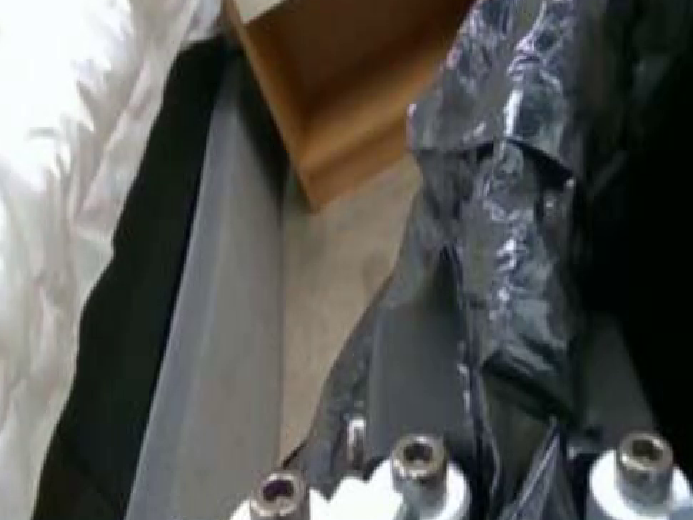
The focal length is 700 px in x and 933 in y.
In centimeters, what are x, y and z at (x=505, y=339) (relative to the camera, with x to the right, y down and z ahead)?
(2.1, 0.8, 9.2)

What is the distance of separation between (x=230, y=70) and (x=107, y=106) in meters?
0.587

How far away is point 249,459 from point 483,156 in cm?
71.9

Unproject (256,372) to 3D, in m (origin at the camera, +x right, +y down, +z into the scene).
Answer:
(-0.112, 0.107, 0.891)

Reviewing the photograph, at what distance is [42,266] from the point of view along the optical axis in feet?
1.627

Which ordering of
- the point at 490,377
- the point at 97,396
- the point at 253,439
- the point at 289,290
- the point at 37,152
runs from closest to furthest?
the point at 490,377 → the point at 37,152 → the point at 97,396 → the point at 253,439 → the point at 289,290

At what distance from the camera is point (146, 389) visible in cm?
70.4

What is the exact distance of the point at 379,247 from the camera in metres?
1.077

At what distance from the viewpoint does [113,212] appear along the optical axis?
0.647 m

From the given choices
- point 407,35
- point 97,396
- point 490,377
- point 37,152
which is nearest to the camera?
point 490,377

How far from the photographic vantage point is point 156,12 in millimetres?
849

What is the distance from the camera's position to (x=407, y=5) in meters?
1.375

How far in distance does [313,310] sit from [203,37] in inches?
14.92

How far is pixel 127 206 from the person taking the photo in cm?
78.4

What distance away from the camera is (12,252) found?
0.466 m

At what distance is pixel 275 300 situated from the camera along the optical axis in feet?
3.461

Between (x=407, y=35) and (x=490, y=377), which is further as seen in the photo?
(x=407, y=35)

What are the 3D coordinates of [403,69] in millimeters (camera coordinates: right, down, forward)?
(107, -263, 1288)

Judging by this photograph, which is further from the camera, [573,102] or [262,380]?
[262,380]

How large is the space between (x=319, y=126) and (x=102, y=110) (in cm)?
66.9

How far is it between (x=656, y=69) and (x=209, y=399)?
664 mm

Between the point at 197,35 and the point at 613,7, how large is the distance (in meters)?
1.081

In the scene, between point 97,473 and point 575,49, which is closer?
point 575,49
